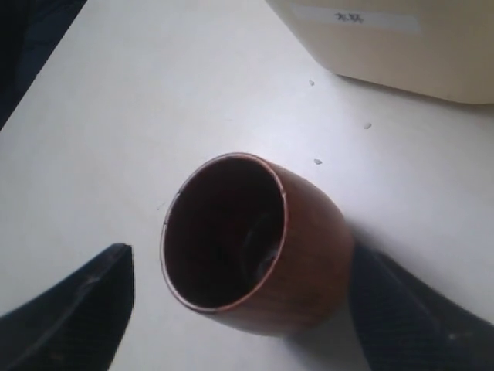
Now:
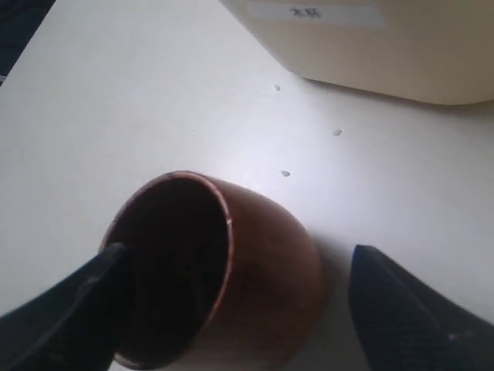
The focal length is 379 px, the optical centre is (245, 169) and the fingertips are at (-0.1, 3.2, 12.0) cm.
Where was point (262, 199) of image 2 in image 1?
[306, 181]
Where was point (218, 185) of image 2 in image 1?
[271, 165]
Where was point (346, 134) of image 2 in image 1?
[376, 127]
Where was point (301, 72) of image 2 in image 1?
[335, 69]
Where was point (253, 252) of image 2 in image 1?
[304, 221]
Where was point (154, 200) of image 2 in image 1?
[212, 177]
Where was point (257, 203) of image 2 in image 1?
[303, 183]
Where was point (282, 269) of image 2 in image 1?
[325, 239]
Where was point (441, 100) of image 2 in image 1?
[465, 99]
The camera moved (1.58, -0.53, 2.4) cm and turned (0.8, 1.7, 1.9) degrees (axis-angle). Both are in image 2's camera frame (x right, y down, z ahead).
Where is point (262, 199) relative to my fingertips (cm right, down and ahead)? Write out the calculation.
Same point in image 1: (306, 181)
Lens distortion: small
With the camera's turn undone = (306, 181) rotated by (-0.8, -1.7, -1.9) degrees = (295, 184)
Disparity in x = 295 − 262 = 33 px
Pixels from centre = 295 − 245 = 50 px
Depth = (focal length × move right − pixels from centre × move ahead) ÷ disparity = (379 × 1.58 − 50 × 2.4) ÷ 33 = (598.82 − 120) ÷ 33 = 478.82 ÷ 33 = 14.5 cm
Right of the camera = (x − centre x) × depth ÷ focal length = (262 − 245) × 14.5 ÷ 379 = 0.7 cm
Down from the camera = (y − centre y) × depth ÷ focal length = (199 − 169) × 14.5 ÷ 379 = 1.1 cm
From the fingertips = (right, down, depth) − fingertips = (0.7, 1.1, 14.5) − (-0.1, 3.2, 12.0) = (0.8, -2.1, 2.5) cm
Between the fingers? no
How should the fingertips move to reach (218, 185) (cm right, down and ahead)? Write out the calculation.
Same point in image 1: (271, 165)
Lens distortion: small
With the camera's turn undone = (271, 165) rotated by (-0.8, -1.7, -1.9) degrees = (260, 170)
Disparity in x = 260 − 218 = 42 px
Pixels from centre = 260 − 245 = 15 px
Depth = (focal length × move right − pixels from centre × move ahead) ÷ disparity = (379 × 1.58 − 15 × 2.4) ÷ 42 = (598.82 − 36) ÷ 42 = 562.82 ÷ 42 = 13.4 cm
Right of the camera = (x − centre x) × depth ÷ focal length = (218 − 245) × 13.4 ÷ 379 = -1.0 cm
Down from the camera = (y − centre y) × depth ÷ focal length = (185 − 169) × 13.4 ÷ 379 = 0.6 cm
From the fingertips = (right, down, depth) − fingertips = (-1.0, 0.6, 13.4) − (-0.1, 3.2, 12.0) = (-0.9, -2.6, 1.4) cm
Between the fingers? no
